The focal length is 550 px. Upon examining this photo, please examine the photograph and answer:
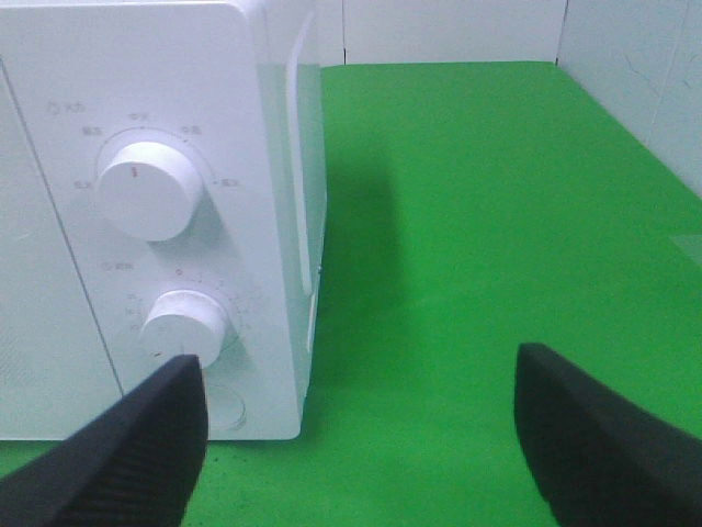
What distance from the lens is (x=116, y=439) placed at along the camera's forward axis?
0.270 feet

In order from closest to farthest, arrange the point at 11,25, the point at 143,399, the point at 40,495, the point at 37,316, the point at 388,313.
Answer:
1. the point at 40,495
2. the point at 143,399
3. the point at 11,25
4. the point at 37,316
5. the point at 388,313

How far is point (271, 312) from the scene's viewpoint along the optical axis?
0.264 meters

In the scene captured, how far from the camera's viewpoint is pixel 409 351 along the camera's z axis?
397 mm

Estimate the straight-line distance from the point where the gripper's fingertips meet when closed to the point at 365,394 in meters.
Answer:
0.252

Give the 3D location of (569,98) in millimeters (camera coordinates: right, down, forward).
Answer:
(330, -219, 838)

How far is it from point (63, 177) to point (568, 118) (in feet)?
2.295

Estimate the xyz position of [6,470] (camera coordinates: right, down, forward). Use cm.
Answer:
(-4.3, 2.8, 6.8)

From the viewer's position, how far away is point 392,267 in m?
0.480

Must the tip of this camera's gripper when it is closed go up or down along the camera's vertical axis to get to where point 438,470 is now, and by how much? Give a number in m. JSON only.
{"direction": "down", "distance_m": 0.101}

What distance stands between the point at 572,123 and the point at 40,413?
69.8cm

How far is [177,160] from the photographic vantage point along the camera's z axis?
0.698 ft

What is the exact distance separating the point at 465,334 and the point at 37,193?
297mm

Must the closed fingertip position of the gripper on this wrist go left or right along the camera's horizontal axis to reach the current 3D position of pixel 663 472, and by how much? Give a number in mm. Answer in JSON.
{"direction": "right", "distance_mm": 42}

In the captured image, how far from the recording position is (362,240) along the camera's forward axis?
51.0 cm

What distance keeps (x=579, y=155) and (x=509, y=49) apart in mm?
343

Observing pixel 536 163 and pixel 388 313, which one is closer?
pixel 388 313

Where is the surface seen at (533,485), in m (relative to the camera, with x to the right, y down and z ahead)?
(0.034, 0.046, 0.105)

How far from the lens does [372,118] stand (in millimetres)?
766

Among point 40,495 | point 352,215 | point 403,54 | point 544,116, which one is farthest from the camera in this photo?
point 403,54

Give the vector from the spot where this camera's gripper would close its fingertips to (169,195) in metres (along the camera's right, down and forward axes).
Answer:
(-0.070, -0.049, 0.091)

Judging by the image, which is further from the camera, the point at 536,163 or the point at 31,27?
the point at 536,163

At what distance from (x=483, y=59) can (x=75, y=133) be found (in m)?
0.848

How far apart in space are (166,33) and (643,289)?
40.9 centimetres

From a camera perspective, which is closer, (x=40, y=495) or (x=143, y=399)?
(x=40, y=495)

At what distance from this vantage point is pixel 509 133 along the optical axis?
2.372ft

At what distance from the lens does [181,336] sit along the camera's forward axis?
250 mm
